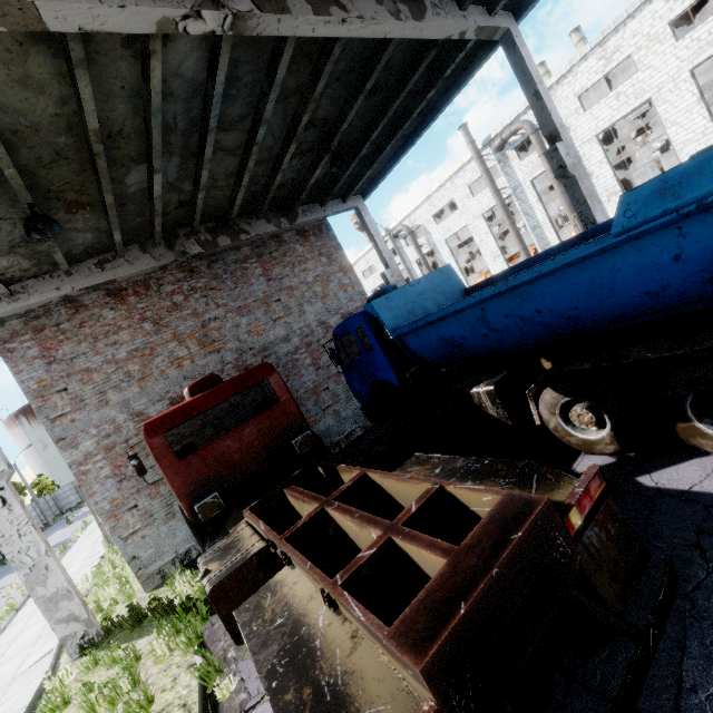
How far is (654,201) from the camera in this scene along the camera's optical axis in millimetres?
3531

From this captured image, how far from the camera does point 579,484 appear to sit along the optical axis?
9.14ft

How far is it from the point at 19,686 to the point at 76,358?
7347 mm

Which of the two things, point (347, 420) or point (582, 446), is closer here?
point (582, 446)

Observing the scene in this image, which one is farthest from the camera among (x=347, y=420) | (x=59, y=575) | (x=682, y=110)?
(x=682, y=110)

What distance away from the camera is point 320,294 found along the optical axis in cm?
1316

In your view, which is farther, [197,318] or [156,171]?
[197,318]

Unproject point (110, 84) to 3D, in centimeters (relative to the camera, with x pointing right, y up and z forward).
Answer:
(-372, 413, 540)

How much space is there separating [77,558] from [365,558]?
71.4ft

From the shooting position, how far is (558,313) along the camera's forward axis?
16.5ft

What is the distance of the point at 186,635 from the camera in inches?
221

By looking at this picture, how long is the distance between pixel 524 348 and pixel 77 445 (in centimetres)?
1064

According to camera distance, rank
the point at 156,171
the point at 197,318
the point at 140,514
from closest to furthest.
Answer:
the point at 156,171 < the point at 140,514 < the point at 197,318

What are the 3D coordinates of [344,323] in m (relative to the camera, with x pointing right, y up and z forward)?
(-0.30, 0.83, 9.00)

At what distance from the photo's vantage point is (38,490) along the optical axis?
54625 mm

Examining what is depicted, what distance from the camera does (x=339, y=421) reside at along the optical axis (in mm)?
12531

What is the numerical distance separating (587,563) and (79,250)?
11.3m

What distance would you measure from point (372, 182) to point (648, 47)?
18.3 m

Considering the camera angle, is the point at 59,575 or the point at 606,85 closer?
the point at 59,575

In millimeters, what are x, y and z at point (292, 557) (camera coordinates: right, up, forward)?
(-652, -2047, 3629)

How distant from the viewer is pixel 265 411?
7.55 meters

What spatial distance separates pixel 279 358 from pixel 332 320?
2535 mm

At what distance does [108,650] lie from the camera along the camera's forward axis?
6840 mm
